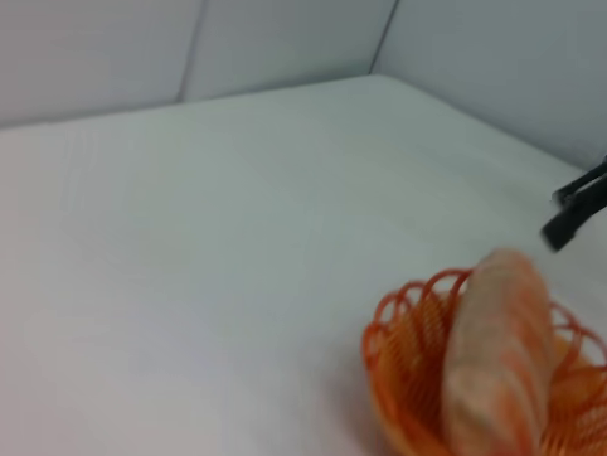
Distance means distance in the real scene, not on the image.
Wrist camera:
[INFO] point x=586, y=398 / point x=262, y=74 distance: 16.7 inches
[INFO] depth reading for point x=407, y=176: 25.2 inches
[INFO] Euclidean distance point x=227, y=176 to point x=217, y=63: 5.8 inches
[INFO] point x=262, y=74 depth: 27.6 inches
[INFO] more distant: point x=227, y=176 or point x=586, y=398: point x=227, y=176
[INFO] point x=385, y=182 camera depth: 24.2 inches
